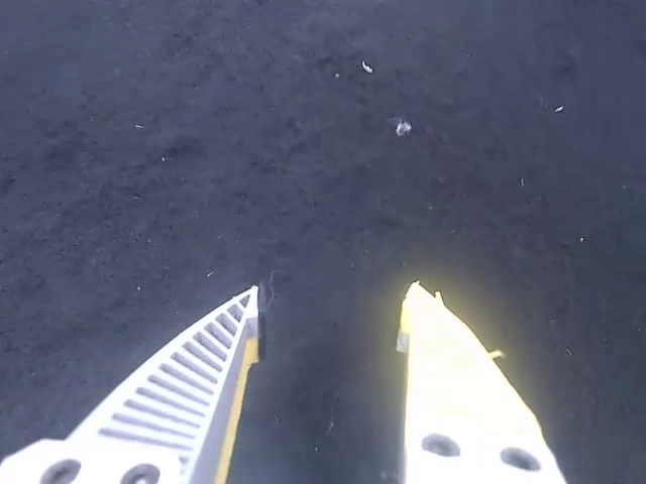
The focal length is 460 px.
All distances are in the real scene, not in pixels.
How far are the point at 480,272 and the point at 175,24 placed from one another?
0.188 meters

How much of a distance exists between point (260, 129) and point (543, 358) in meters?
0.165

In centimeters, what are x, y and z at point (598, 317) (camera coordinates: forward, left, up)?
(22.0, -13.7, -3.9)

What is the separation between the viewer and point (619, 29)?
0.315 m

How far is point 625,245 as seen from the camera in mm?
241

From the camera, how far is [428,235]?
0.216 meters

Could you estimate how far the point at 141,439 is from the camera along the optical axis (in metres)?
0.078

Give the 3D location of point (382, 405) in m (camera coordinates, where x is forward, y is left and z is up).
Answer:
(0.182, -0.028, -0.067)

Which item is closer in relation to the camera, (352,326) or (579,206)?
(352,326)

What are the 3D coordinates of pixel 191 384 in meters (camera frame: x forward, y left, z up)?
(0.092, 0.024, -0.030)

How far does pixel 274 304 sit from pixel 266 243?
0.026 meters

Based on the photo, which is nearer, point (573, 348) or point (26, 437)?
point (26, 437)

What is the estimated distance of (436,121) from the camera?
242mm

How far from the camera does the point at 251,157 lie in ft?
0.684

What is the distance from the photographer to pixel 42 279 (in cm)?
16.9

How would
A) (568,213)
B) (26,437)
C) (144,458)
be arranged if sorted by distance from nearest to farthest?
1. (144,458)
2. (26,437)
3. (568,213)

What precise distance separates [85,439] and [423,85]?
0.756ft

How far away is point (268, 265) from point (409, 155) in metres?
0.093

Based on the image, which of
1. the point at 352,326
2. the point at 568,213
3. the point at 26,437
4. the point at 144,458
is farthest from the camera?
the point at 568,213

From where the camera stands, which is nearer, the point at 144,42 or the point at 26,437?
the point at 26,437

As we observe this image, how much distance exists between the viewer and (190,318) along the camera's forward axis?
0.582ft

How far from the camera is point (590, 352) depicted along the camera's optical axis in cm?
21.2

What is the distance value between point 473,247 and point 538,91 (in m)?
0.117
